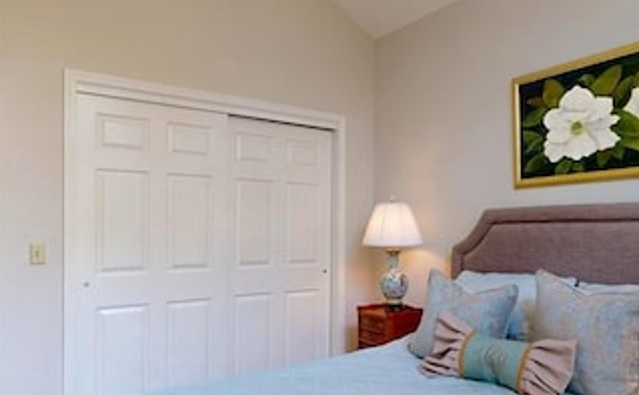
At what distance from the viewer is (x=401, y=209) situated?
136 inches

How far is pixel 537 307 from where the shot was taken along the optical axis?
1.98m

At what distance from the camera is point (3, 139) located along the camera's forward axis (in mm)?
2555

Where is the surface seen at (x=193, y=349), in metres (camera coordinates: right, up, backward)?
(-0.82, -0.99, -3.18)

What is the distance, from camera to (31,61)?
2.66m

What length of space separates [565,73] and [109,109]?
2.53 meters

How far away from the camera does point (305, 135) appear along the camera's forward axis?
150 inches

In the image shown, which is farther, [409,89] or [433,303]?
[409,89]

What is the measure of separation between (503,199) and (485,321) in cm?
113

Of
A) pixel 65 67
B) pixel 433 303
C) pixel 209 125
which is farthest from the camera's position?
pixel 209 125

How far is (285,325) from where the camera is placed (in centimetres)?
361

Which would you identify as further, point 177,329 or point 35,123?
point 177,329

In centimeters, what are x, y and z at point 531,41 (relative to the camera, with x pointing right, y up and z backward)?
(120, 87, -294)

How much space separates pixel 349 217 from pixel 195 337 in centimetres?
147

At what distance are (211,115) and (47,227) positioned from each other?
3.97 ft

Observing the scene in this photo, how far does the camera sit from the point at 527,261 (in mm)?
2752

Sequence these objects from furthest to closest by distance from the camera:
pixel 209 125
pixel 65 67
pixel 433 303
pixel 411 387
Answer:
pixel 209 125, pixel 65 67, pixel 433 303, pixel 411 387

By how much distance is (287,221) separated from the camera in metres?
3.68

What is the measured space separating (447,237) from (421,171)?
1.70 ft

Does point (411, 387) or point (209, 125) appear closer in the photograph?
point (411, 387)

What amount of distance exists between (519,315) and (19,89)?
2.69 metres

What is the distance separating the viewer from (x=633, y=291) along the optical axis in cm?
180

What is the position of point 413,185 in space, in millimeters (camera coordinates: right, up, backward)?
(675, 73, -3663)
